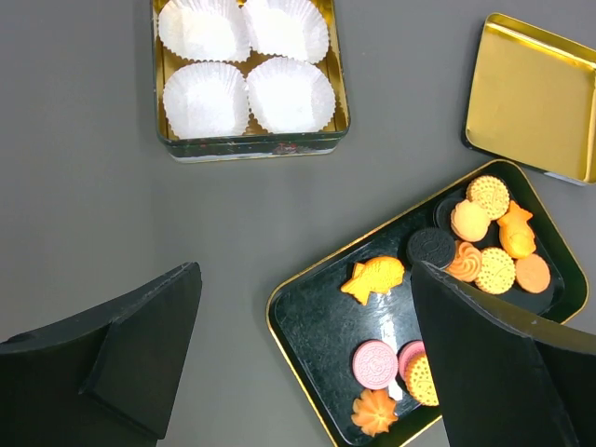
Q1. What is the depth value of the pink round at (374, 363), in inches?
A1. 13.5

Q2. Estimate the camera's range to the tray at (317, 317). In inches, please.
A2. 13.7

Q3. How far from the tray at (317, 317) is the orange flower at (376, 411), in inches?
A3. 4.0

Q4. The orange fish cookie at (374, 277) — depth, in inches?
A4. 13.7

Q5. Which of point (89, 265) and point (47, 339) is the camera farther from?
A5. point (89, 265)

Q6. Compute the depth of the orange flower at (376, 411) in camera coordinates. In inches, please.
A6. 13.1

